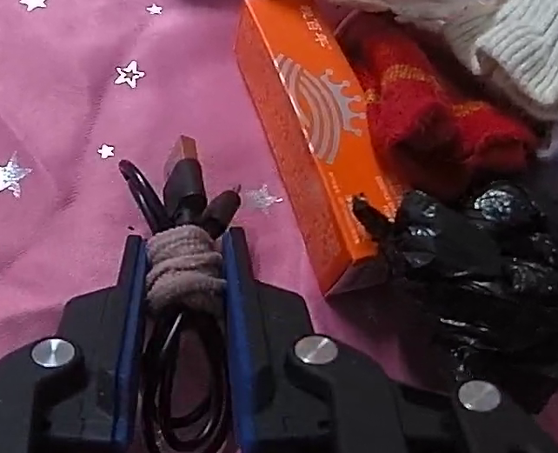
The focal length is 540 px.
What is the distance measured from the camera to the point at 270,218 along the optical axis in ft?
0.495

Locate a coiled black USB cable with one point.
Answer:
[181,380]

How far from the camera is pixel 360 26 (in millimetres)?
155

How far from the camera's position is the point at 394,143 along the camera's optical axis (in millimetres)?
125

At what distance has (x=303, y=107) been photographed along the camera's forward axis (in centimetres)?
13.7

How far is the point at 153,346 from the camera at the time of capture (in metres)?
0.111

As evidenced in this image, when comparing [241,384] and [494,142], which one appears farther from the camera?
[494,142]

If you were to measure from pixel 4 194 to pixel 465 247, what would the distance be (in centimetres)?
12.3

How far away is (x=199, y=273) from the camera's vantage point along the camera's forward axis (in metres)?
0.112

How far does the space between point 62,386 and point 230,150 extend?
0.323ft

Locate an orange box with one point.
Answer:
[311, 128]

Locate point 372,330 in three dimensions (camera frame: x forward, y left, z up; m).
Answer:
(0.140, -0.025, -0.028)

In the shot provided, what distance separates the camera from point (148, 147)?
0.509ft

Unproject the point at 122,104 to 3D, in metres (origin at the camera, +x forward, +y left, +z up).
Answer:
(0.161, 0.049, 0.038)

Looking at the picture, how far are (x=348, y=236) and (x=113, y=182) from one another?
0.069 metres

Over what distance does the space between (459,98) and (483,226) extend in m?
0.047

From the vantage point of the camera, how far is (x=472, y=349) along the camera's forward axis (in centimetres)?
11.0

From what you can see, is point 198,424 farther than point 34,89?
No

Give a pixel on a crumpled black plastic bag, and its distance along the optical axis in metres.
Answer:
[485,276], 0.110 metres

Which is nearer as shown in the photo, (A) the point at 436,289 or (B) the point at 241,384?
(B) the point at 241,384
